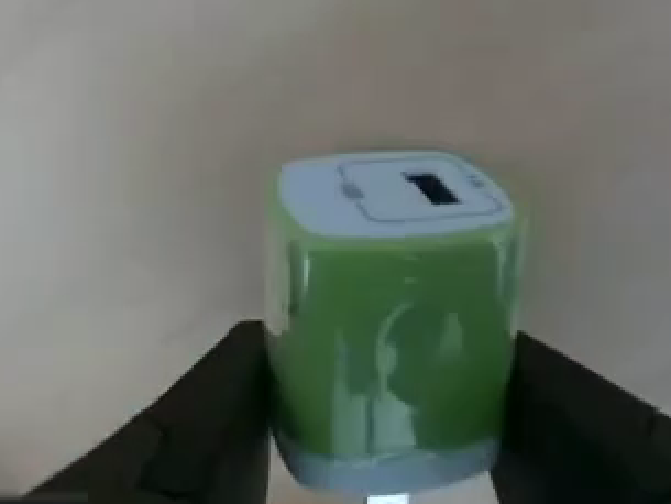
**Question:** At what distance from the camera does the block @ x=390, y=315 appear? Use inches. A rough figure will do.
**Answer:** Approximately 3 inches.

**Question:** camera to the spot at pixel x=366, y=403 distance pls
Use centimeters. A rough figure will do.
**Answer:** Approximately 8 centimeters.

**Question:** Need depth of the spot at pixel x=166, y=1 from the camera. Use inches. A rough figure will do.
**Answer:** Approximately 3 inches.

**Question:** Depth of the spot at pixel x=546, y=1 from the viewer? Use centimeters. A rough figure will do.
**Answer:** Approximately 8 centimeters.

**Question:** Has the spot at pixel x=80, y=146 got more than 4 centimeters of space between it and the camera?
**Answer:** Yep.

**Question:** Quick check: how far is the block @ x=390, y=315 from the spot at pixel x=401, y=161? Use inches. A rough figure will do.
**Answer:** Approximately 1 inch.

